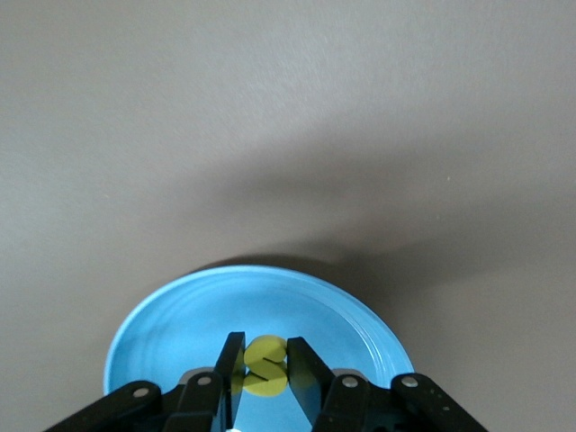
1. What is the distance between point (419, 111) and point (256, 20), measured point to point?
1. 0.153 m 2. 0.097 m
2
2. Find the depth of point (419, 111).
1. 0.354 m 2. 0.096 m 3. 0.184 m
3
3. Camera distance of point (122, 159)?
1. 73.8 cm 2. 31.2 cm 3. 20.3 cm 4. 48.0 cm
3
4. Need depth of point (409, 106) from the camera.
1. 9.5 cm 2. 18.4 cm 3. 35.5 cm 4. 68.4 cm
2
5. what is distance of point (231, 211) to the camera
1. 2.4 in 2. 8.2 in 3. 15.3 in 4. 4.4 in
2
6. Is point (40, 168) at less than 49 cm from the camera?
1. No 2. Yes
2
